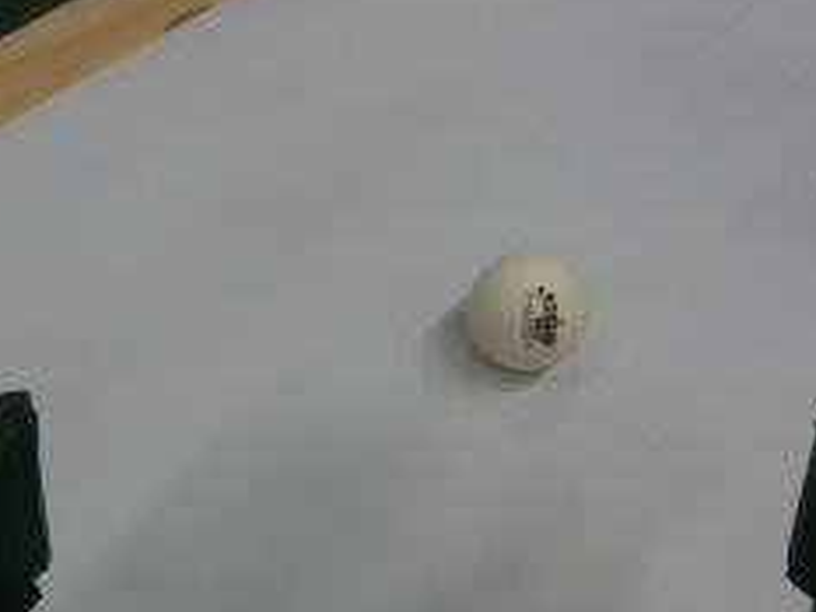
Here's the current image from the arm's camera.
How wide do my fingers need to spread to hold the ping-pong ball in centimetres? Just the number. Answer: 3.8
